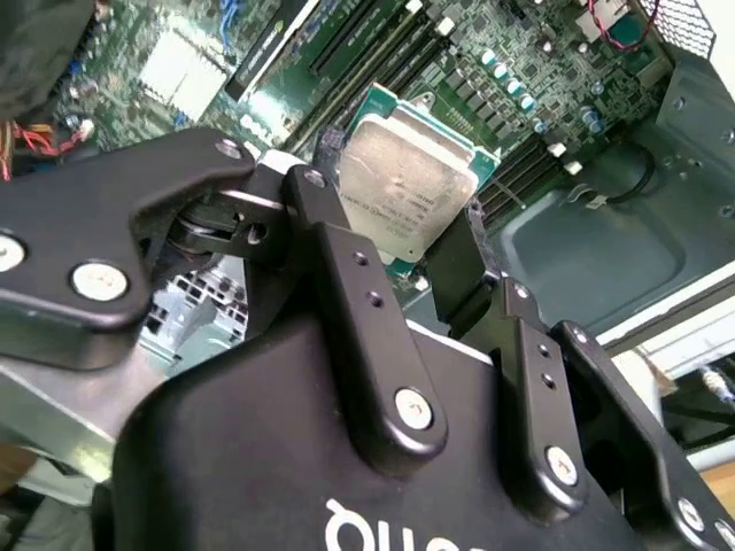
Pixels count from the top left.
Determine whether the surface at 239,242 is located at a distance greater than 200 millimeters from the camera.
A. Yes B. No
B.
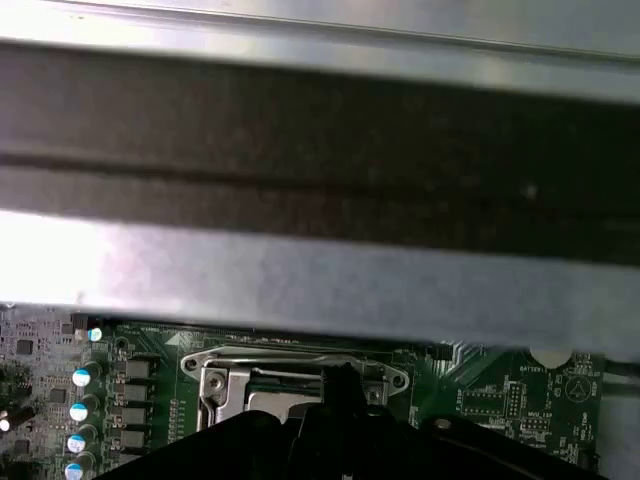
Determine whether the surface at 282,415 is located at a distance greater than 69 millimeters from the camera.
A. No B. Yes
B.
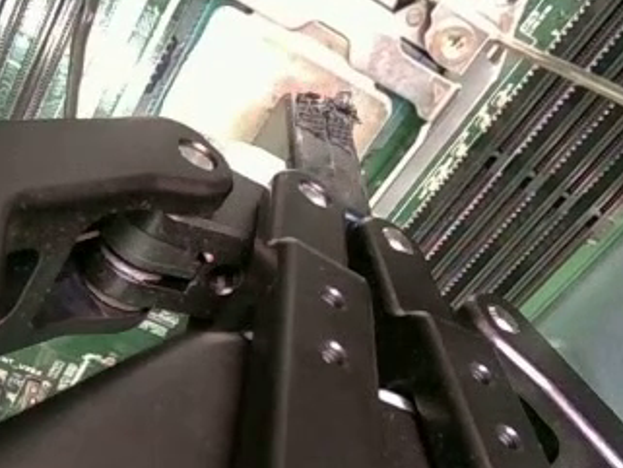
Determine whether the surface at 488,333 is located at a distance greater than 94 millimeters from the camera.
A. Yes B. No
A.
